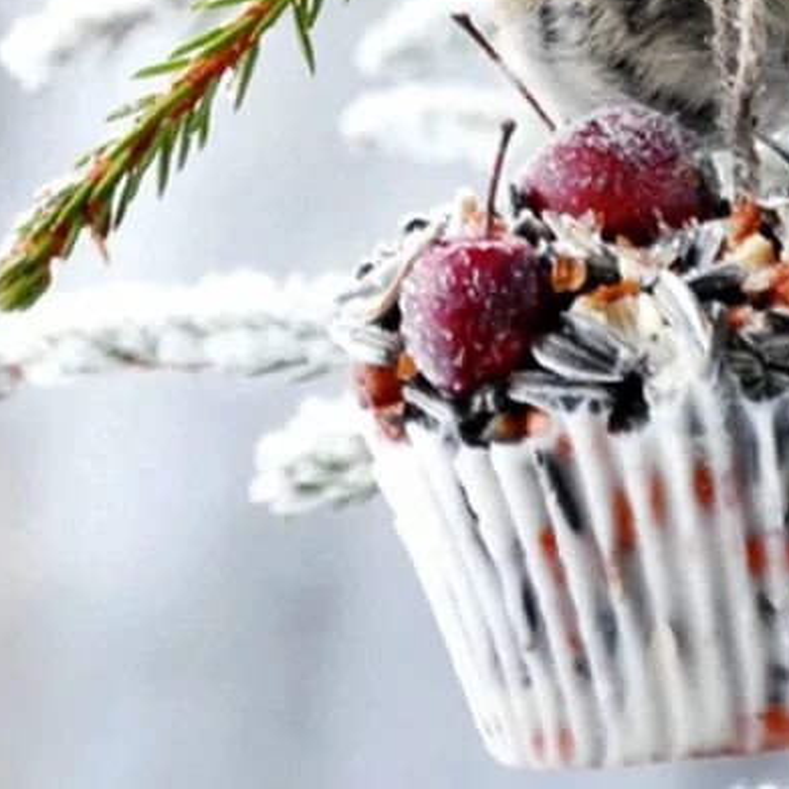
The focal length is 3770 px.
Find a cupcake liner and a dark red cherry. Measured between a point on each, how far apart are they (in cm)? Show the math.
Cupcake liner: at (771, 551), depth ≈ 34.2 cm
Dark red cherry: at (620, 174), depth ≈ 34.7 cm
Difference across the image ≈ 3.7 cm
Depth difference = 34.7 - 34.2 = 0.5 cm
Total distance = √(difference across the image² + depth difference²) = √(3.7² + 0.5²) = 3.7 cm
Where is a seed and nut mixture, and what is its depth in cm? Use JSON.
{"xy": [729, 301], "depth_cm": 33.2}
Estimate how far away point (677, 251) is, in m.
0.34
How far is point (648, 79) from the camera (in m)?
0.41
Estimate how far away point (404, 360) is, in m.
0.34
